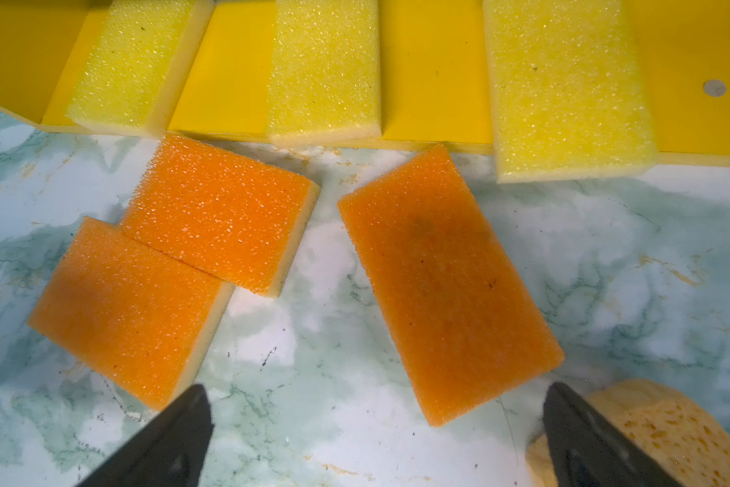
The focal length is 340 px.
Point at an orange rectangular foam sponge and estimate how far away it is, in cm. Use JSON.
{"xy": [473, 338], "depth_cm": 16.4}
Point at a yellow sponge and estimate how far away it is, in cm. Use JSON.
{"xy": [572, 122], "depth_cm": 17.2}
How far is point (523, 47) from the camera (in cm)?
19.0
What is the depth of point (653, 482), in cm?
6.1
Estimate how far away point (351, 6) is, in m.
0.220
